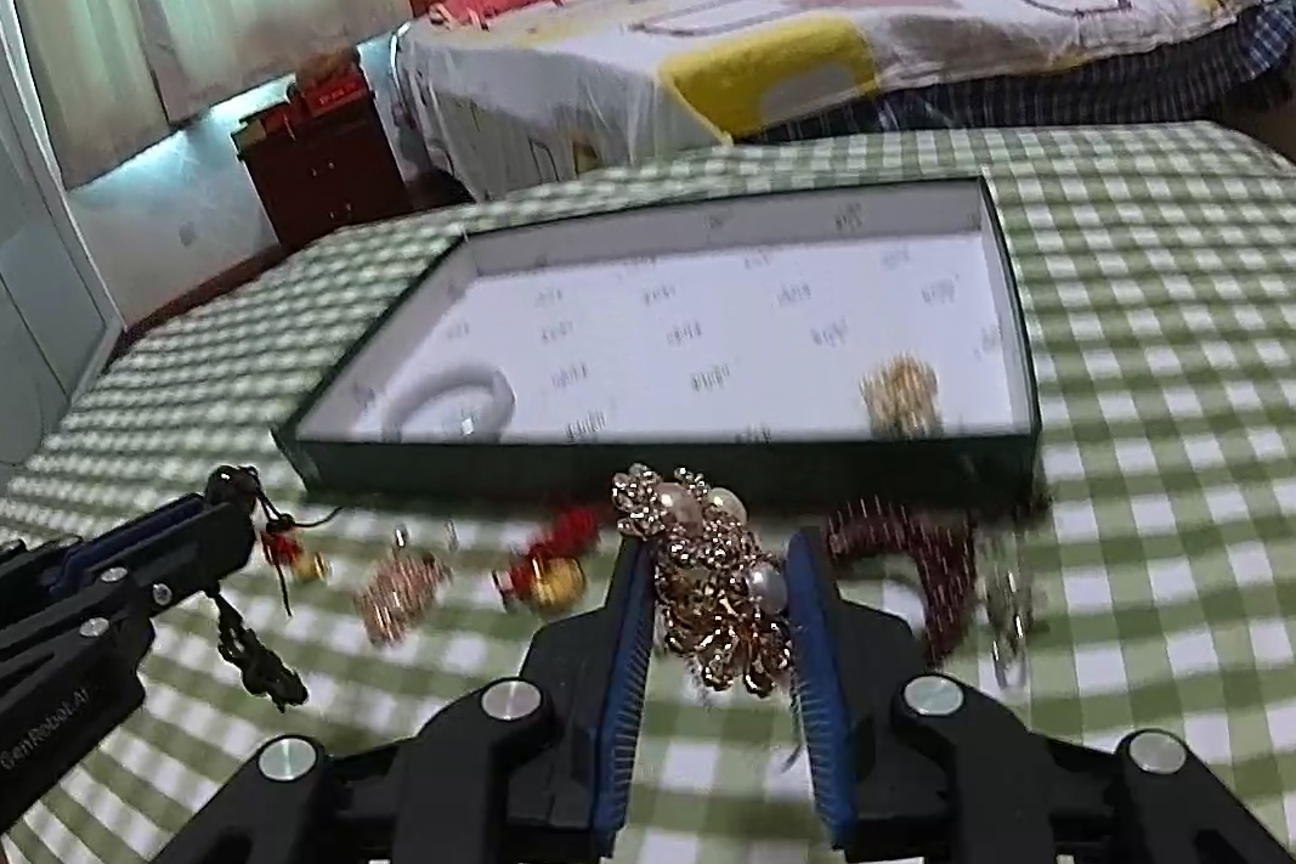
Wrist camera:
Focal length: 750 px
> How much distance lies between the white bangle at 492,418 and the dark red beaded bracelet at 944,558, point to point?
213 mm
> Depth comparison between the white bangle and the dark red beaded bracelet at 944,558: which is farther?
The white bangle
